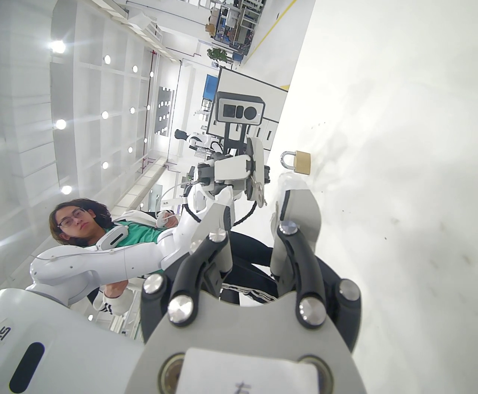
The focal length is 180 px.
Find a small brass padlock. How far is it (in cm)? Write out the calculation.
Pixel: (301, 166)
Opposite edges: (294, 171), (298, 150)
Size in the image = √((298 - 294)² + (171 - 150)²) = 21 px
Physical size ≈ 4.1 cm
Distance from the camera = focal length · physical size / size in the image = 180 · 4.1 / 21 = 35.1 cm
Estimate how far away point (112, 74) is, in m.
4.106
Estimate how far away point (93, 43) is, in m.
3.306
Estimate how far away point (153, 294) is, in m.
0.067
